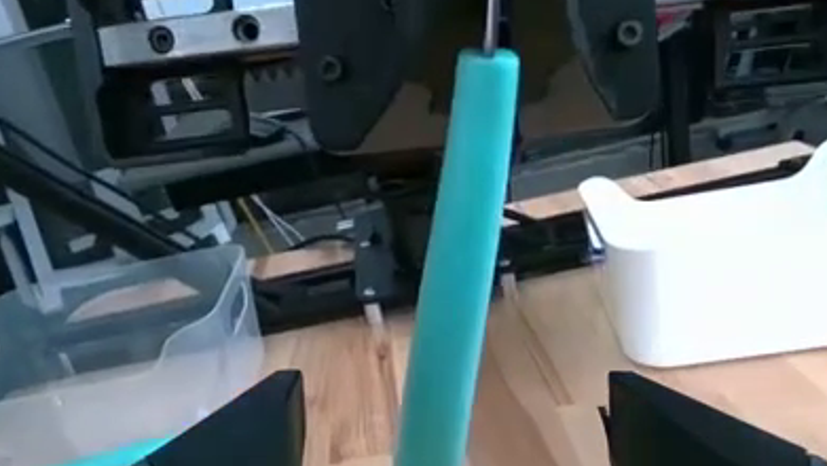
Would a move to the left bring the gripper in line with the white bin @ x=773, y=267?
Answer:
No
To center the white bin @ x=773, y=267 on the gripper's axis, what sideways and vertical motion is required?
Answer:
In the gripper frame, pointing the fingers straight at the white bin @ x=773, y=267 calls for a shift of 18.9 centimeters to the right and 6.8 centimeters down.
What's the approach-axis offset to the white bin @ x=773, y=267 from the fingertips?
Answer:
The remaining forward travel before the fingers are even with the white bin @ x=773, y=267 is 24.7 centimeters.
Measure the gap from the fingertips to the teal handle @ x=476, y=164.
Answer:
The distance separating the teal handle @ x=476, y=164 from the fingertips is 3.7 centimeters.
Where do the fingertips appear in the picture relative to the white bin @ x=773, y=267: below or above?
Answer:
The fingertips appear below the white bin @ x=773, y=267 in the picture.
